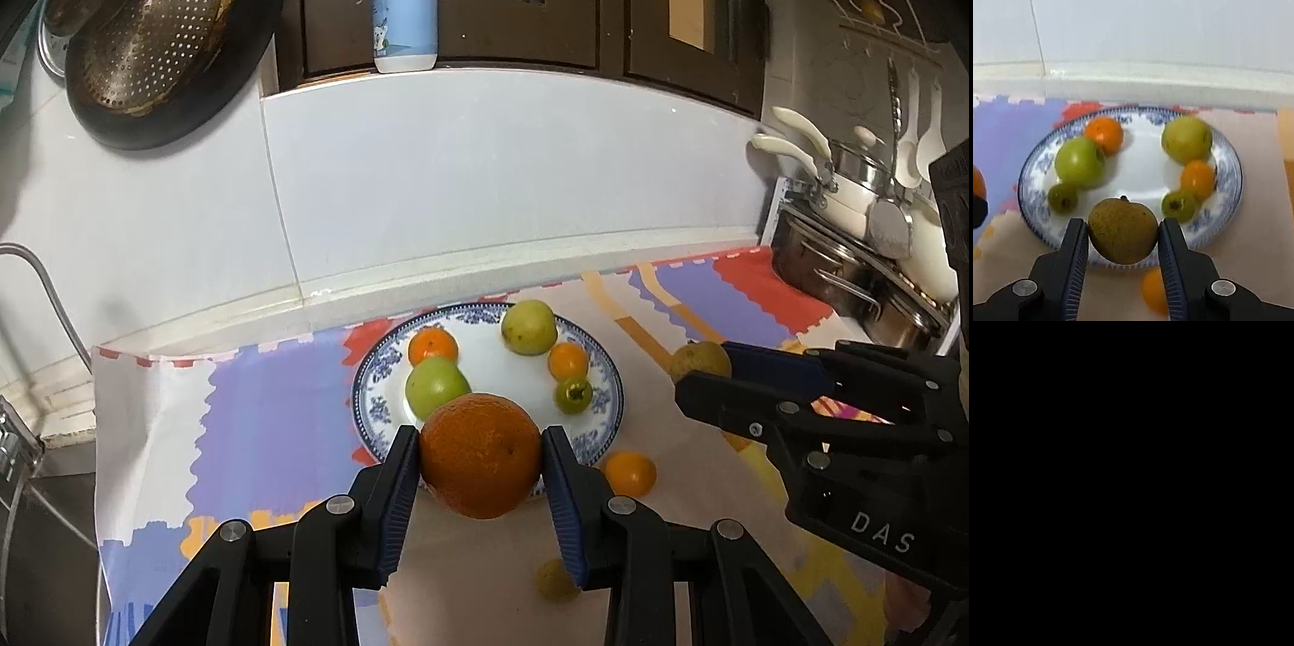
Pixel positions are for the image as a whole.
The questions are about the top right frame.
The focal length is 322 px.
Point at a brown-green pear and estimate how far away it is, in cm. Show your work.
Position in the image: (1123, 230)
Edge pixels: (1088, 216), (1154, 245)
Span in the image = √((1154 − 1088)² + (245 − 216)²) = 72 px
Physical span ≈ 2.7 cm
Depth = focal length × physical span ÷ span in the image = 322 × 2.7 ÷ 72 = 12.1 cm
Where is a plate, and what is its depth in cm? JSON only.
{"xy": [1227, 200], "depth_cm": 26.5}
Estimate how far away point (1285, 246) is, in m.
0.232
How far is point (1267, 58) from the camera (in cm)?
33.9
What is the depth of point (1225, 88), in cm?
36.1
